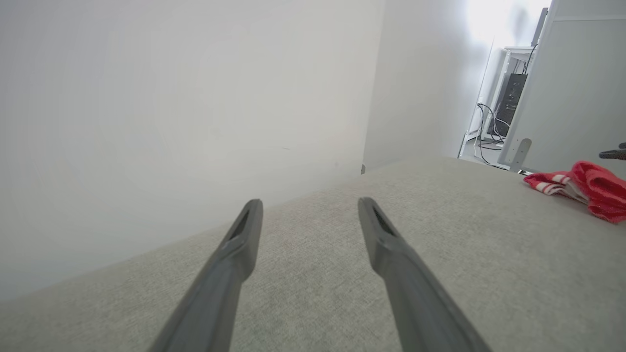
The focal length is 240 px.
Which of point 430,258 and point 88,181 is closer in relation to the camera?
point 430,258

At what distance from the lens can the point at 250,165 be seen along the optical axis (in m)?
0.418

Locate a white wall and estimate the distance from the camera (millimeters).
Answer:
[171,107], 313 millimeters

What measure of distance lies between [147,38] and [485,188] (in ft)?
1.614

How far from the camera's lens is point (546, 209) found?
0.985 ft

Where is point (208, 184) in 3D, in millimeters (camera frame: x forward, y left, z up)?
(379, 163, -28)

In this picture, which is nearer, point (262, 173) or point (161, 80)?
point (161, 80)

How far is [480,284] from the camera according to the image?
0.185 meters

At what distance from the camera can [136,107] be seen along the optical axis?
0.945 ft

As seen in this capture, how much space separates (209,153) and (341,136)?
0.947 feet

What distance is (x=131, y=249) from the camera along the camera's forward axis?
331 mm

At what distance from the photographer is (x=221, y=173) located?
0.388 meters

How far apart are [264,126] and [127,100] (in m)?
0.191

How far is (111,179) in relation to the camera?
294 millimetres

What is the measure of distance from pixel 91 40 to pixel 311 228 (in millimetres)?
301

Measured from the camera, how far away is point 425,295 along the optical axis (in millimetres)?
63

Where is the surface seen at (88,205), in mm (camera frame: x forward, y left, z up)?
(283, 271, -48)

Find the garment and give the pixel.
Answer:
[592, 187]

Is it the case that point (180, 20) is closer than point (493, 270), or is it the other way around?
point (493, 270)
